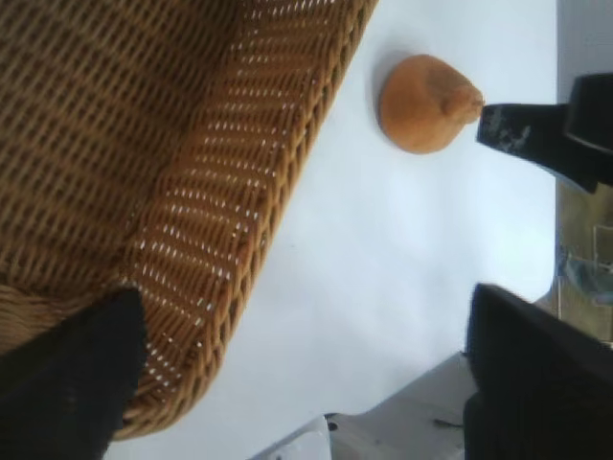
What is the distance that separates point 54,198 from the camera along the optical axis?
0.243 metres

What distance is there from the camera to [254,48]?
289 mm

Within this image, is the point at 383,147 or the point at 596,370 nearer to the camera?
the point at 596,370

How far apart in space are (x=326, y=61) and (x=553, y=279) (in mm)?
536

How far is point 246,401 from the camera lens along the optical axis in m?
0.357

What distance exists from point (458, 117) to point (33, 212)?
30.2cm

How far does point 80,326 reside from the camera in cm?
9.7

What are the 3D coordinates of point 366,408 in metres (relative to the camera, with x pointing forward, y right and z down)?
(0.446, 0.048, 0.172)

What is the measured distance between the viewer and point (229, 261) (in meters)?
0.225

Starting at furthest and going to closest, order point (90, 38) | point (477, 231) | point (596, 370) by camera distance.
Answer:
point (477, 231), point (90, 38), point (596, 370)

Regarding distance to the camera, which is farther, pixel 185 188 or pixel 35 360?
pixel 185 188

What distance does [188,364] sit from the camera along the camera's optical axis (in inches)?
8.41

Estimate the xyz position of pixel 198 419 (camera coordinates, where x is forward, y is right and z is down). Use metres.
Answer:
(0.333, -0.076, 0.135)

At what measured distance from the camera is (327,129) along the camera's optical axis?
376 millimetres

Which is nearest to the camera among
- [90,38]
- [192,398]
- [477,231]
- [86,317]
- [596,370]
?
[596,370]

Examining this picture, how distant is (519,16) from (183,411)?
515 mm

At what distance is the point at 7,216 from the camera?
0.230m

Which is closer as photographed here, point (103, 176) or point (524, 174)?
point (103, 176)

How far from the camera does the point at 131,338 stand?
0.349 feet

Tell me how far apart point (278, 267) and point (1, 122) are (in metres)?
0.195

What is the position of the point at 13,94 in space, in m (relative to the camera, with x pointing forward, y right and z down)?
(0.229, -0.137, -0.057)

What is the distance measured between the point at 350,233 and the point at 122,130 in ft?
0.664

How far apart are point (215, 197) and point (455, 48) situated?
319 mm
